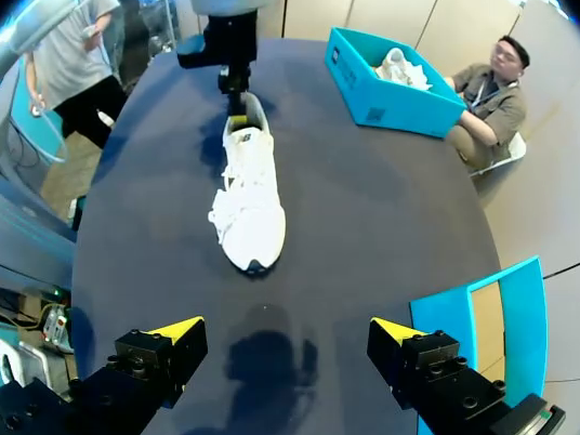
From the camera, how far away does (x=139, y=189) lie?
383 millimetres

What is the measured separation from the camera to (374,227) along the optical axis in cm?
39.1

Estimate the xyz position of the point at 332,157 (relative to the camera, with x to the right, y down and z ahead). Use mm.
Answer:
(87, -124, 450)

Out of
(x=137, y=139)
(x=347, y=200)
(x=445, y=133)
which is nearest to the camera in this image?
(x=347, y=200)

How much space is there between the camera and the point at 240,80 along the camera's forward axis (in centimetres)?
25.7

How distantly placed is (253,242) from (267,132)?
0.616ft

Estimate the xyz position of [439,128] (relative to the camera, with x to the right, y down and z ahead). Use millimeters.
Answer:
(413, -259, 500)

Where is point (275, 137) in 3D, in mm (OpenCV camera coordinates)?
(-30, -167, 459)

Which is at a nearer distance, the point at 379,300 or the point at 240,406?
the point at 240,406

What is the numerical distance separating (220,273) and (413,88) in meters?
0.54

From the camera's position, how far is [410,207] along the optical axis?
41.9 cm

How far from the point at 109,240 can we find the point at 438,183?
2.361 feet

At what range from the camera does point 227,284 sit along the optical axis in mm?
327

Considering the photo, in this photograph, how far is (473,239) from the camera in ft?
1.34

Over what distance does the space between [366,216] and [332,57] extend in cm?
52.6

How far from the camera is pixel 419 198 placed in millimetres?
432

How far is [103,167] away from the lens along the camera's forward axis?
0.40 meters

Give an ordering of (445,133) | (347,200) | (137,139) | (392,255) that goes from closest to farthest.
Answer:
1. (392,255)
2. (347,200)
3. (137,139)
4. (445,133)

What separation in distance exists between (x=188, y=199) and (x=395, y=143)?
475 mm

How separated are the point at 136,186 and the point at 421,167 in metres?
0.63

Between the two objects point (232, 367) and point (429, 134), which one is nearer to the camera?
point (232, 367)

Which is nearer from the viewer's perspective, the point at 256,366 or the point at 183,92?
the point at 256,366

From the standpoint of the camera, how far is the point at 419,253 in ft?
1.24
